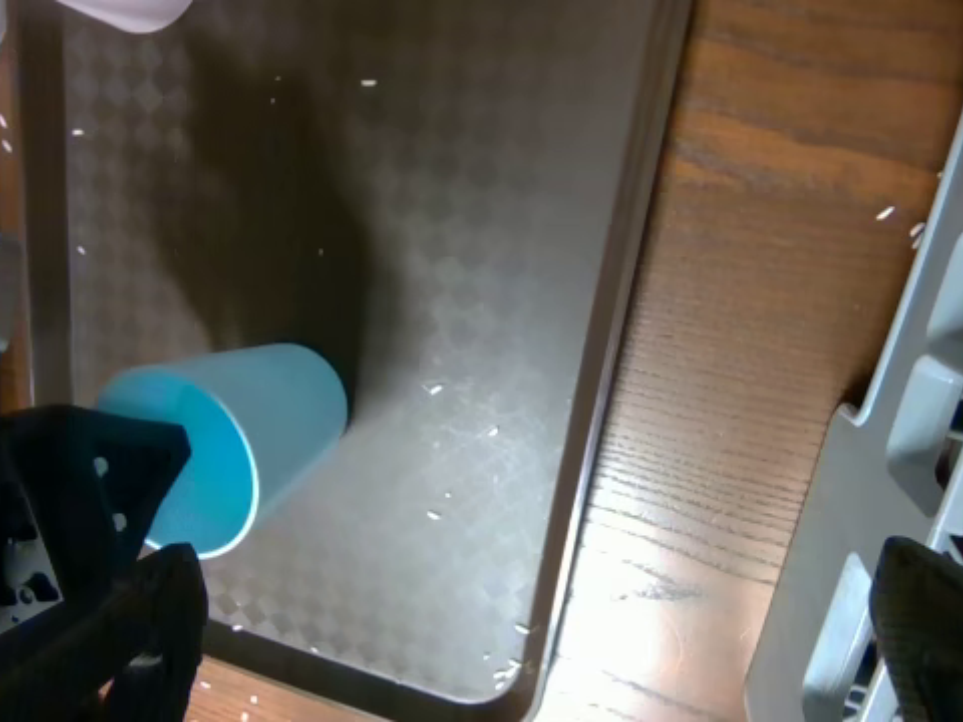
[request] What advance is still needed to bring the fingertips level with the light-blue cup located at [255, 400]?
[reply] Still 14.8 cm.
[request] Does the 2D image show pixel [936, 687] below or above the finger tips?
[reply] In the 2D image, pixel [936, 687] is below the finger tips.
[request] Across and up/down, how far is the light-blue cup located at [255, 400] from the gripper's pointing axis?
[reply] Go 11.1 cm left and 4.7 cm down.
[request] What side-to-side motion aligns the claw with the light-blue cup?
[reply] That's 11.1 cm left.
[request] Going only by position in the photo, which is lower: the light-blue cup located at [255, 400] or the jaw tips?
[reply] In the photo, the jaw tips appear lower than the light-blue cup located at [255, 400].
